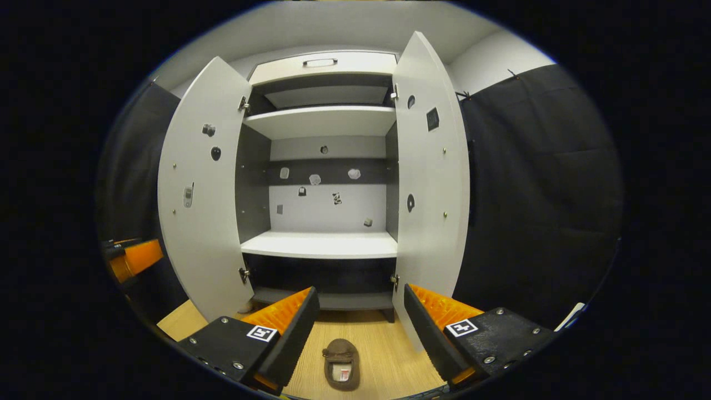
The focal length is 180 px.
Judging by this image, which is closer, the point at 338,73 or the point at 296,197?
the point at 338,73

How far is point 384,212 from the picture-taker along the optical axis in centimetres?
77.5

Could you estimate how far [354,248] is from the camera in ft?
1.716

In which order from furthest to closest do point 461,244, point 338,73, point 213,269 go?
point 338,73
point 213,269
point 461,244

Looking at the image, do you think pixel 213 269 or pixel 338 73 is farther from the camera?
pixel 338 73

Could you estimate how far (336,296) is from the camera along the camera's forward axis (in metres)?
0.526

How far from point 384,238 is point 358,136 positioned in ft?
1.656

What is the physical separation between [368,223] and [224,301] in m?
0.652

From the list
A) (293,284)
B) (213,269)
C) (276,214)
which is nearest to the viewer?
(213,269)

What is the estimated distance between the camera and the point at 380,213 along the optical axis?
774mm

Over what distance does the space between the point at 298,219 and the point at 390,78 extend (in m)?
0.744

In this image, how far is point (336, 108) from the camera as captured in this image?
1.503ft

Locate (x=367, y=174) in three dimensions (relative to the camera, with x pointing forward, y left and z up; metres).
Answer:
(0.757, -0.050, 0.147)

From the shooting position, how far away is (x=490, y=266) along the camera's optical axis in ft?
2.569

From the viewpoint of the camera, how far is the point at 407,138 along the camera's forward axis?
0.378 meters

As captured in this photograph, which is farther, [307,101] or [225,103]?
[307,101]

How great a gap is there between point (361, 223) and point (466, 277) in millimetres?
872

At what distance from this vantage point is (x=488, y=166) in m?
0.855

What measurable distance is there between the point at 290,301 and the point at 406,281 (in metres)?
0.350

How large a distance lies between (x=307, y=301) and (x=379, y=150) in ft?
2.431

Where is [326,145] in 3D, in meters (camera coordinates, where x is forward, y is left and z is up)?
(0.737, 0.131, 0.295)

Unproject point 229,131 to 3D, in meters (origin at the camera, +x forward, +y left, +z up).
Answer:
(0.367, 0.360, 0.232)

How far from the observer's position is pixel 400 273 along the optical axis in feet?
1.442
